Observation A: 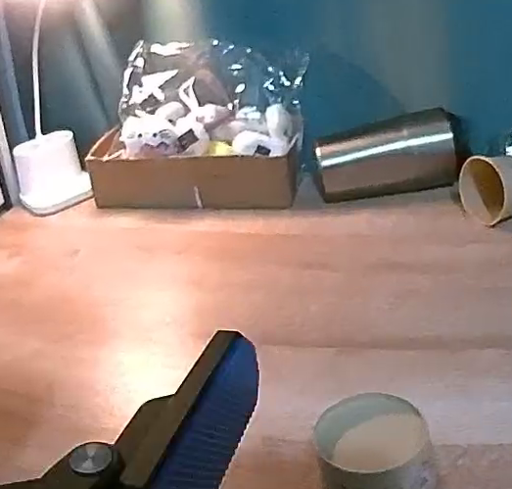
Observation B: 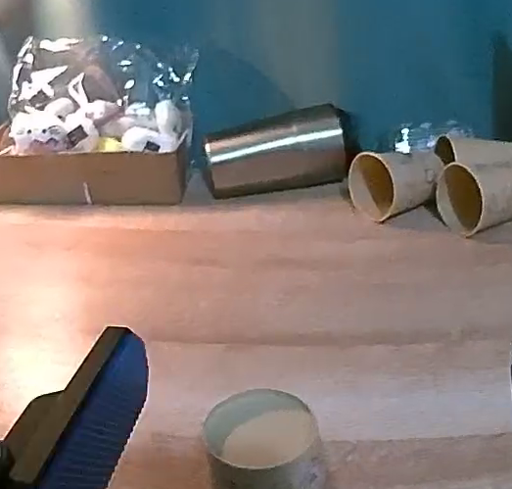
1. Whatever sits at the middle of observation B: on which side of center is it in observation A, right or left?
Right.
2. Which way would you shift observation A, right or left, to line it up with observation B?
Left.
